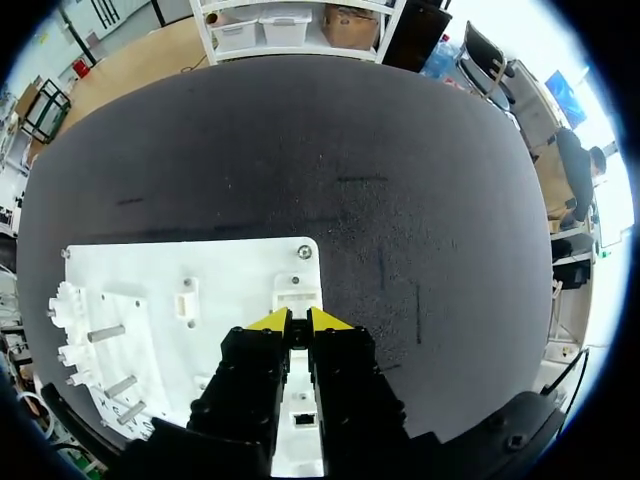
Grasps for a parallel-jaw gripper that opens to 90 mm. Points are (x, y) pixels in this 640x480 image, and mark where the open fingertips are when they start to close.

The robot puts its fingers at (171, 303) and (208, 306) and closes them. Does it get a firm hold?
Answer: Yes

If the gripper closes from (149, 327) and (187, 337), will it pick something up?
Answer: No

